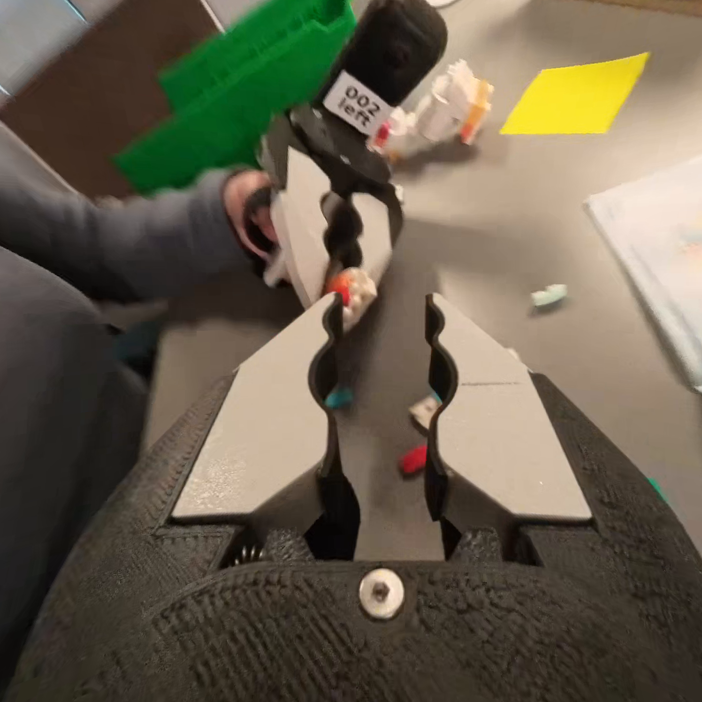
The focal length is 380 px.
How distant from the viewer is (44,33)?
229.5 centimetres

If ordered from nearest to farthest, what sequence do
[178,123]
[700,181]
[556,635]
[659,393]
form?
1. [556,635]
2. [659,393]
3. [700,181]
4. [178,123]

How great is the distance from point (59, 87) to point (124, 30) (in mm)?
529

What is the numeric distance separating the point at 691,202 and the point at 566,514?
214mm

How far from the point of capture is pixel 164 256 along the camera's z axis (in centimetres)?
36.1

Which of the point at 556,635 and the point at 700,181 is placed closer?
the point at 556,635

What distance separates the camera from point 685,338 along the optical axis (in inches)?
5.92

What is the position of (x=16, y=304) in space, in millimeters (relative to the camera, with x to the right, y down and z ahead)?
(-232, -35, 289)

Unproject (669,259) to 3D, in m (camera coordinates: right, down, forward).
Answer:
(0.159, -0.046, 0.170)

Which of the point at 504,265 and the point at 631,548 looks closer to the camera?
the point at 631,548

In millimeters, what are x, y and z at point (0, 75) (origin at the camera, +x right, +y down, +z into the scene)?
(-2097, -1687, 2422)

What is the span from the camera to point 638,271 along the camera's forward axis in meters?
0.18

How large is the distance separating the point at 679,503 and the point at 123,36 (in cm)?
314.3

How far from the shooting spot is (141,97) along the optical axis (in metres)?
2.42

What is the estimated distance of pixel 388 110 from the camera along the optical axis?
0.766 ft

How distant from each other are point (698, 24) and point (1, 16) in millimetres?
3390

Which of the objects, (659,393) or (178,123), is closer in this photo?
(659,393)

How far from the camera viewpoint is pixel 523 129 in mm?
270

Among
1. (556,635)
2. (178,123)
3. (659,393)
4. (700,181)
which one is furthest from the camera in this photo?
(178,123)

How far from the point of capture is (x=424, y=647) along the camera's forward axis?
47 millimetres

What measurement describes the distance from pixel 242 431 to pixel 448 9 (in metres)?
0.57

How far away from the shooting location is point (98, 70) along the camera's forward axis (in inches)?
91.00

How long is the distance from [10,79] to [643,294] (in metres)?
3.57
